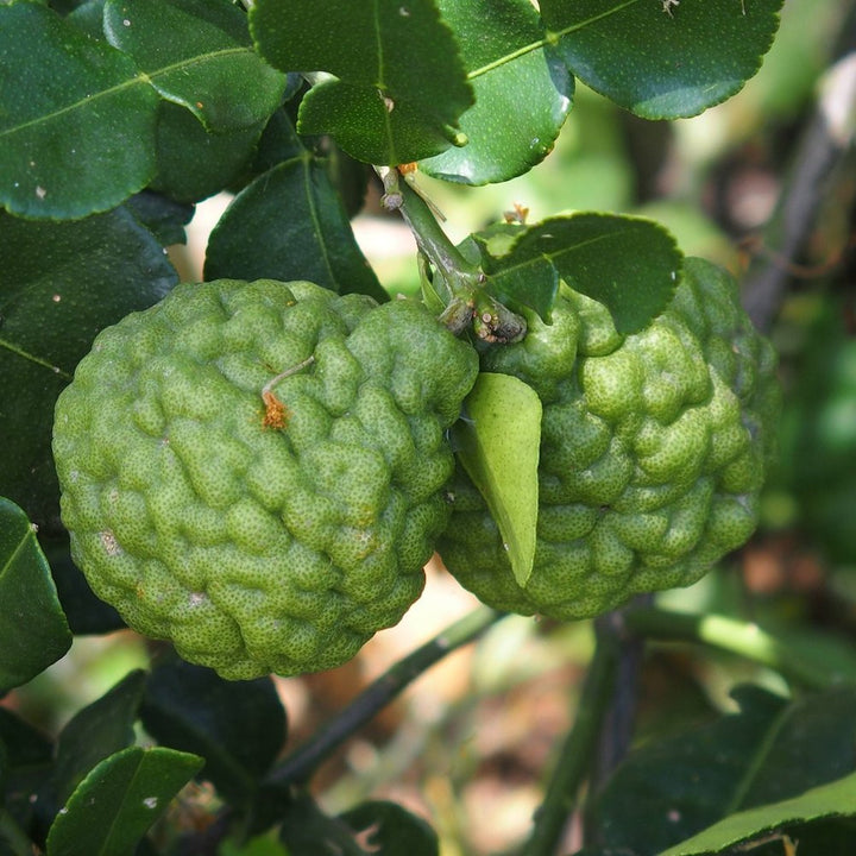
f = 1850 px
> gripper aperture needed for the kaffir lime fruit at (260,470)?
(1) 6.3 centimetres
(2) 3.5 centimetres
1
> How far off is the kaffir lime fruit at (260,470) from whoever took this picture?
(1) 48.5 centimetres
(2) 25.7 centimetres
2
